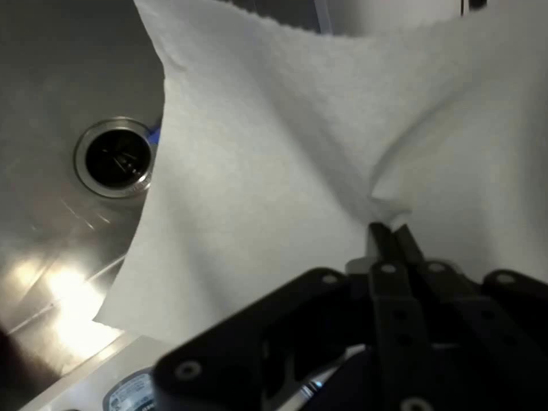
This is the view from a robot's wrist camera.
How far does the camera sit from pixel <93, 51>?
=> 0.549 metres
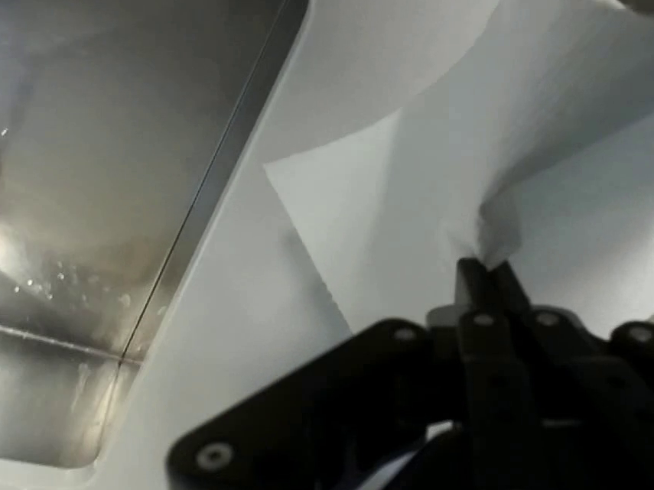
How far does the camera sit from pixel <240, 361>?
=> 0.422 metres
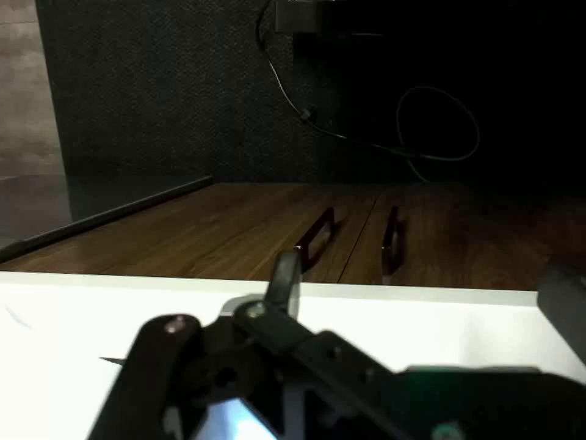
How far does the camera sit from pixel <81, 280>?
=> 0.511 metres
